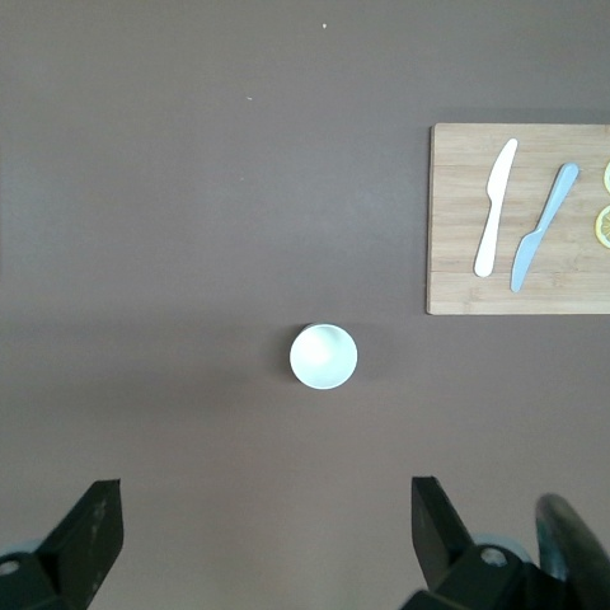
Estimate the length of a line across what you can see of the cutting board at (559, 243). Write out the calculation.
Real size: about 24.0 cm
Endpoints: (559, 313), (561, 125)
Apparent size = sqrt((561 - 559)^2 + (313 - 125)^2) = 188 px
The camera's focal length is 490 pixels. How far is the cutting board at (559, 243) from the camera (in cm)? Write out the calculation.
Distance from the camera = focal length * real size / apparent size = 490 * 24.0 / 188 = 62.6 cm
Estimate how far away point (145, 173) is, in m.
0.617
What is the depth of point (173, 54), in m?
0.603
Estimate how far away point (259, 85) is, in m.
0.610
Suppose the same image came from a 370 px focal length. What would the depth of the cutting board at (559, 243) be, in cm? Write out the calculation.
Distance from the camera = focal length * real size / apparent size = 370 * 24.0 / 188 = 47.2 cm
